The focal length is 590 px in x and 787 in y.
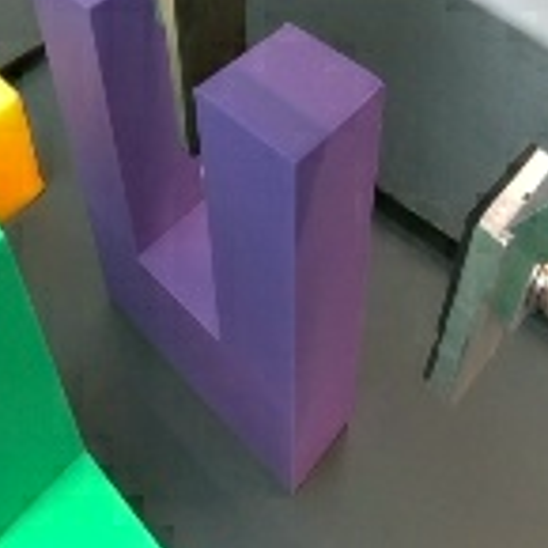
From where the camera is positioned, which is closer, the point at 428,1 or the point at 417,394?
the point at 417,394

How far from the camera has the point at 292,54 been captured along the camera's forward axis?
14.0 centimetres

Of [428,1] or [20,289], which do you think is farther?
[428,1]

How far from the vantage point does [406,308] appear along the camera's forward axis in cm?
23.3

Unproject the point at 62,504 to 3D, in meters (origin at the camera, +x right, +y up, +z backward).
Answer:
(-0.051, -0.041, -0.139)

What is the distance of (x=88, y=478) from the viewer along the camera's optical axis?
143 millimetres

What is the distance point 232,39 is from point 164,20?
0.02 m

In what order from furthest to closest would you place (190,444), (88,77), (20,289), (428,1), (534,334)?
(428,1)
(534,334)
(190,444)
(88,77)
(20,289)

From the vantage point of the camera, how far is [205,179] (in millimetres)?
145

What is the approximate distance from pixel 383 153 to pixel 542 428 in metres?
0.11

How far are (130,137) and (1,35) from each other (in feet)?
0.61

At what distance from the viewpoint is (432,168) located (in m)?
0.25

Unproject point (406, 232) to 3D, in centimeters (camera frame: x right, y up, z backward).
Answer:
(5.7, 1.3, -25.6)

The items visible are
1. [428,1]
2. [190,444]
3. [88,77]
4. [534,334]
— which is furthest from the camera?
[428,1]

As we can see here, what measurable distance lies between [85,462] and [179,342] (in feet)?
0.21

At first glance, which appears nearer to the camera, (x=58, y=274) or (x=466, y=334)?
(x=466, y=334)

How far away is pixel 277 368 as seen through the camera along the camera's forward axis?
6.29 inches

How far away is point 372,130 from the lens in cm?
13.7

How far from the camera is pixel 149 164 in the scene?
0.19m

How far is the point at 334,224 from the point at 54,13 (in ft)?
0.29

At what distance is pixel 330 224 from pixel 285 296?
17 millimetres

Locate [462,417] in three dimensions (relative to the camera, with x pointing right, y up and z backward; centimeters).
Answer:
(6.7, -3.8, -20.5)

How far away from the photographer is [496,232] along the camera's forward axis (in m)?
0.10
